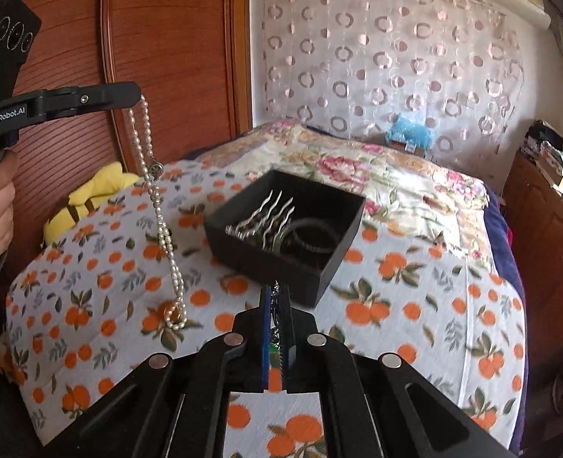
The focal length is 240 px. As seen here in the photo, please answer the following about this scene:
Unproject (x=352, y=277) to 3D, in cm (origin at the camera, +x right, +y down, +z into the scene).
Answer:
(7.6, 5.1, 24.3)

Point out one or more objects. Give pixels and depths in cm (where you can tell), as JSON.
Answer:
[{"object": "dark bangle", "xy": [309, 236]}, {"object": "orange-print cloth", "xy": [93, 282], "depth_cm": 22.8}, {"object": "small silvery trinket", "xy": [273, 320]}, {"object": "necklace", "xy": [158, 212]}, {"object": "black open box", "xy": [314, 277], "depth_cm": 18.3}, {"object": "silver hair comb", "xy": [272, 215]}]

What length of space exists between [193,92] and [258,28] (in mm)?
1365

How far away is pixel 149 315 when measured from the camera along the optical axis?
0.205m

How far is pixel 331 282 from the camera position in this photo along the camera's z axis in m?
0.240

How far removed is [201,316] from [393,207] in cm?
80.0

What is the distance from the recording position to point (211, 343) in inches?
2.87

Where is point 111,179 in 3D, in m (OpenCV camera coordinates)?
(-0.497, -0.147, 0.565)

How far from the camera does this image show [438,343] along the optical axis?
0.176 meters

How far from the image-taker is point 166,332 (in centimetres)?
19.3

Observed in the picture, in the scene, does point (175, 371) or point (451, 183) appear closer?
point (175, 371)

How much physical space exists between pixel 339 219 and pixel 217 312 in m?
0.172

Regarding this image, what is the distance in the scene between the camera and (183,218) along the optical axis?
1.053ft

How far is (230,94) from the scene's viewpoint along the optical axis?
1.191m

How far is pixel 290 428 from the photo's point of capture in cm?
13.4

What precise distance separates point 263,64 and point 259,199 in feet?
7.097

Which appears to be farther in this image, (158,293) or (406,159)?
(406,159)
